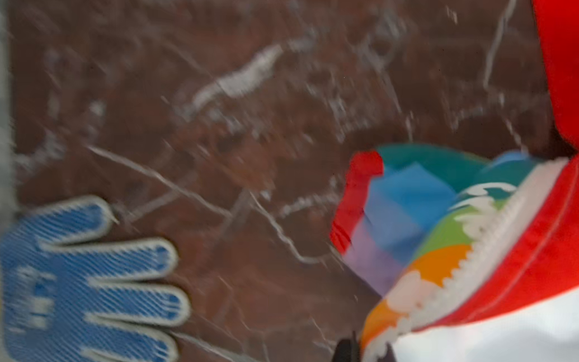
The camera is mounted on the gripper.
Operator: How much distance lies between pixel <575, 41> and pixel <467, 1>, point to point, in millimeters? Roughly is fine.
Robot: Best guess: 84 millimetres.
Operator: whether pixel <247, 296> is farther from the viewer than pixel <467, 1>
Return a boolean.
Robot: true
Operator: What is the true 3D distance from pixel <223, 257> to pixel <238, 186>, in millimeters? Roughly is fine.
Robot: About 56 millimetres.
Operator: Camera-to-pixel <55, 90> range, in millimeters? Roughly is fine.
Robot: 373 millimetres.
